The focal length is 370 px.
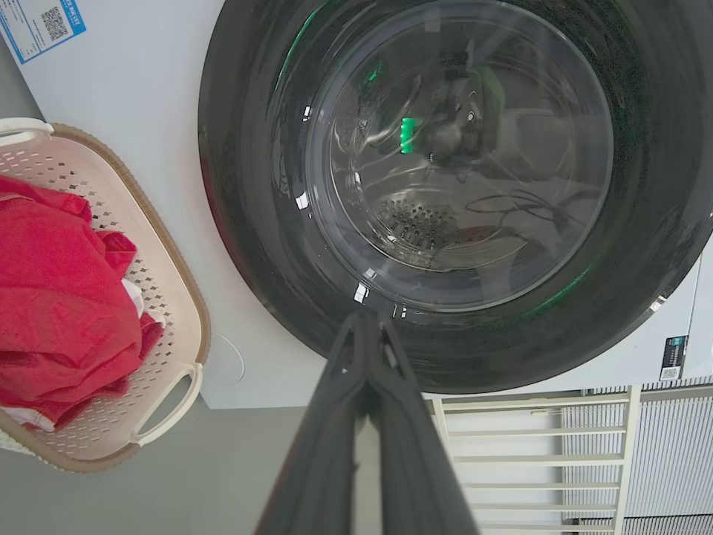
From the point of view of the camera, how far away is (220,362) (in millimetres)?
512

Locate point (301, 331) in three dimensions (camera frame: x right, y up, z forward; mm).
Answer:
(-58, -69, 395)

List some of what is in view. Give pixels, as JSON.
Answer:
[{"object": "white frame rack", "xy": [533, 461]}]

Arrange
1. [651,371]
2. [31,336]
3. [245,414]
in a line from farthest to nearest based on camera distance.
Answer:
1. [245,414]
2. [651,371]
3. [31,336]

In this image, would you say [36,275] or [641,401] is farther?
[641,401]

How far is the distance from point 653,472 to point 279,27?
1330 mm

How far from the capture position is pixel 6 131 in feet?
0.869

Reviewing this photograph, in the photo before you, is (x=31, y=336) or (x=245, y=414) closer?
(x=31, y=336)

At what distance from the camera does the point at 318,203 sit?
37.7 centimetres

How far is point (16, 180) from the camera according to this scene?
0.333 metres

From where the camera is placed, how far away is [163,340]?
1.437ft

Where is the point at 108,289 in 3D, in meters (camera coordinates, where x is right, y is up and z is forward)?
(-0.228, -0.020, 0.340)

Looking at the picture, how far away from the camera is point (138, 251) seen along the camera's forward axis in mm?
408

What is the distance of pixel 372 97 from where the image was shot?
1.085 ft

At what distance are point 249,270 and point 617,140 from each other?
35.2cm

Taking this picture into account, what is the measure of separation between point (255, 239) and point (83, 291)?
0.498ft

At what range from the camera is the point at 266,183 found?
1.115 ft

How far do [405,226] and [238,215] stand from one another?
0.549 ft
